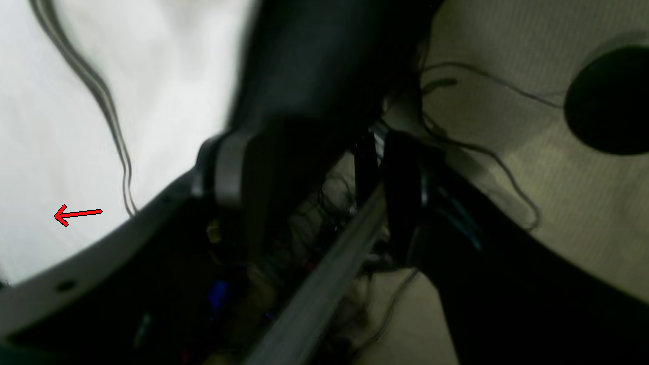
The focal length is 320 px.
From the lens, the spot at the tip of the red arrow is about 11.8 inches away.
